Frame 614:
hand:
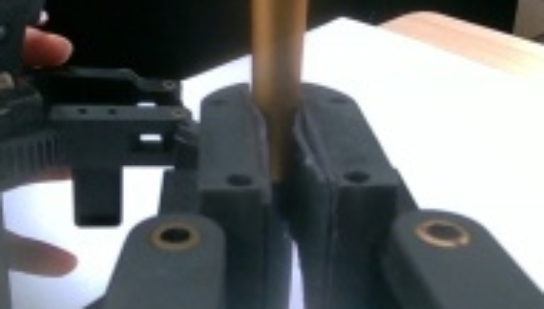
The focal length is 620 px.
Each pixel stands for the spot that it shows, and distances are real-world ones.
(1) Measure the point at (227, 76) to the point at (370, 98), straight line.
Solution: 5.4 inches
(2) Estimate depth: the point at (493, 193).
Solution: 14.5 inches
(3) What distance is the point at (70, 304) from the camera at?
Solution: 13.1 inches
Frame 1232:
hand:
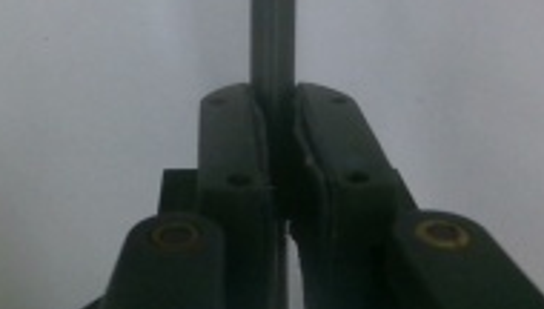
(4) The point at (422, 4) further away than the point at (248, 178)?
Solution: yes
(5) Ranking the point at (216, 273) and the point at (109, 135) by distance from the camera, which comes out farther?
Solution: the point at (109, 135)
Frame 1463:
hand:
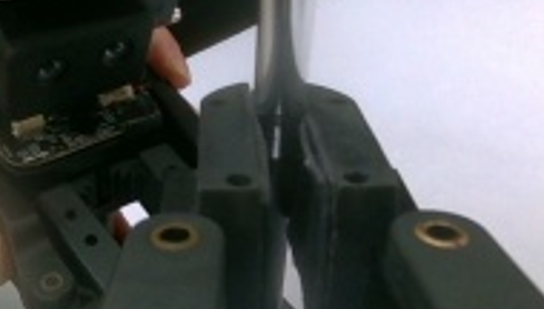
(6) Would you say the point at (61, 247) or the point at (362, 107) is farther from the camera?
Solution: the point at (362, 107)
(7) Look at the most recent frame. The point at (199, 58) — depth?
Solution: 20.3 inches
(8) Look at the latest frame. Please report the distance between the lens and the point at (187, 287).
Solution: 2.4 inches
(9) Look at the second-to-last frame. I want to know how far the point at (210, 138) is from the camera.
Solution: 3.5 inches
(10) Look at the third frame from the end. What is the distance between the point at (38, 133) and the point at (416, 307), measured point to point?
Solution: 6.4 inches
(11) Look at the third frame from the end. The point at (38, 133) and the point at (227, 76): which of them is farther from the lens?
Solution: the point at (227, 76)
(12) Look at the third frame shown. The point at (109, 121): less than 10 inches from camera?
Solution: yes
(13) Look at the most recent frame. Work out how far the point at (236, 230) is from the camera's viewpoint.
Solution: 3.1 inches
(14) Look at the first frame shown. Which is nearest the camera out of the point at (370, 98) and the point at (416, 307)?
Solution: the point at (416, 307)
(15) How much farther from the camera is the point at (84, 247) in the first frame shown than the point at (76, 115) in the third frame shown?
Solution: 7.8 inches
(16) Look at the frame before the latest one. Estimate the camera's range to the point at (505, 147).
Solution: 6.2 inches
